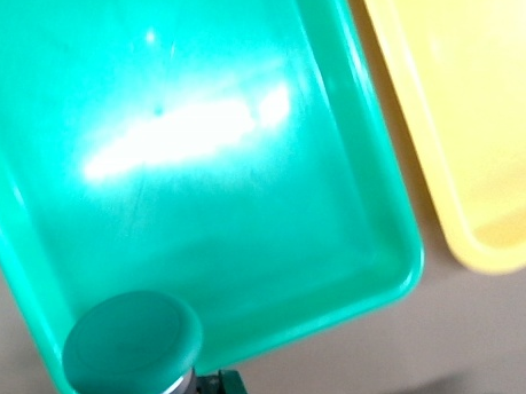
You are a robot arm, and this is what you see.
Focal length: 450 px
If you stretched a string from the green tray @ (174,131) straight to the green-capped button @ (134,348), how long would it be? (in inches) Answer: Just about 7.4 in.
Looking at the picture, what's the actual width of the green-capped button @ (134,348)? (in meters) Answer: Approximately 0.039 m.
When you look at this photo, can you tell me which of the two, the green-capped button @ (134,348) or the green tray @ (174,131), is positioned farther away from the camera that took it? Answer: That's the green tray.
